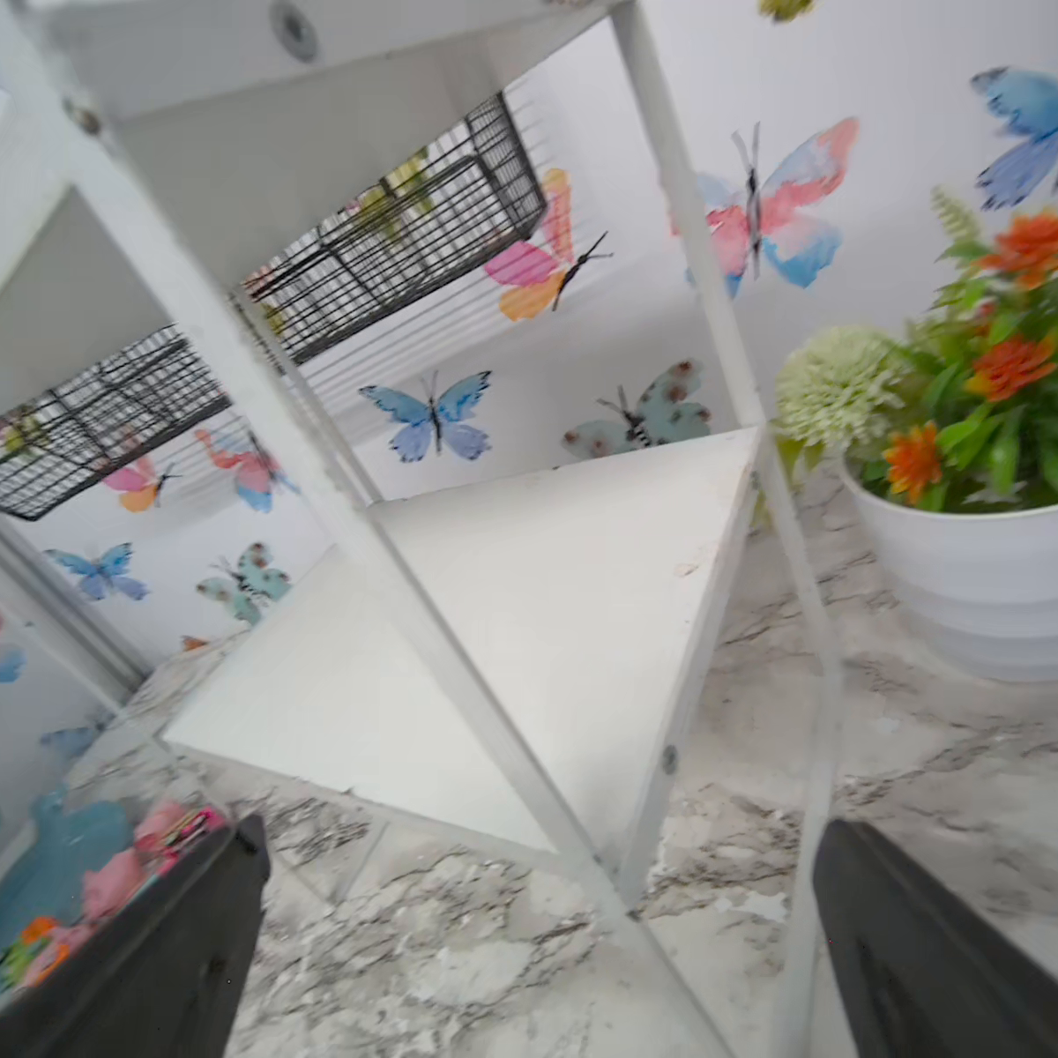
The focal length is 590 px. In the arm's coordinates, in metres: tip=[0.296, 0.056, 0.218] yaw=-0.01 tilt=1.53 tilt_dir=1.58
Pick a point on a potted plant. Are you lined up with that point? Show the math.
Potted plant: at (1030, 548)
Where the gripper would land if lowered vertically: below the image
Offset right in the image ≈ 0.161 m
Offset up in the image ≈ 0.143 m
Image right, in the arm's axes = (cos(yaw), sin(yaw)) = (cos(-0.01), sin(-0.01)) = (1.000, -0.010)
Image up, in the arm's axes = (-sin(yaw), cos(yaw)) = (0.010, 1.000)
Move = offset right × image right + offset up × image up = 0.161 × (1.000, -0.010) + 0.143 × (0.010, 1.000) = (0.162, 0.141) m
Goal = tip + move = (0.296, 0.056) + (0.162, 0.141) = (0.458, 0.197) m
Distance to move = √(0.162² + 0.141²) = 0.215 m
Lined up (within 0.02 m)? 0.215 ≥ 0.02, so no
